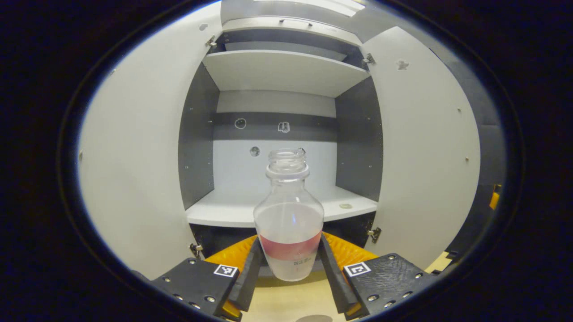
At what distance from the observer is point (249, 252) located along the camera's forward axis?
0.319 feet

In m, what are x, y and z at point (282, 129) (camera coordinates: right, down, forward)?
(-0.017, -0.151, 0.529)

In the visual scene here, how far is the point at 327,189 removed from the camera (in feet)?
1.780

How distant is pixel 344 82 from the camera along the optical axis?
403 millimetres

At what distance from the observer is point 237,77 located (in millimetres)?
380

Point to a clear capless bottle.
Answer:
(288,223)

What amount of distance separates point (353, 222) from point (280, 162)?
1.523ft

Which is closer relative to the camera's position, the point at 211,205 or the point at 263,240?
the point at 263,240

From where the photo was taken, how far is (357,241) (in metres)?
0.378

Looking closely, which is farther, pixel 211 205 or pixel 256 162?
pixel 256 162

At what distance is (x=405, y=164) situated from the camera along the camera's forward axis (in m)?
0.246

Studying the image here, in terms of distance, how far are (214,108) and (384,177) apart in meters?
0.610

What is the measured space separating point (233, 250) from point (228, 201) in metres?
0.303

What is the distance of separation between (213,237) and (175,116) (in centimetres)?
44.0

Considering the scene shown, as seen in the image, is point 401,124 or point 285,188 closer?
point 285,188

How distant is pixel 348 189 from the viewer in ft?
1.650

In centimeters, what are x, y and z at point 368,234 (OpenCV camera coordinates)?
(24.2, 23.7, 32.4)

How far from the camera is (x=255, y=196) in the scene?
0.451 metres
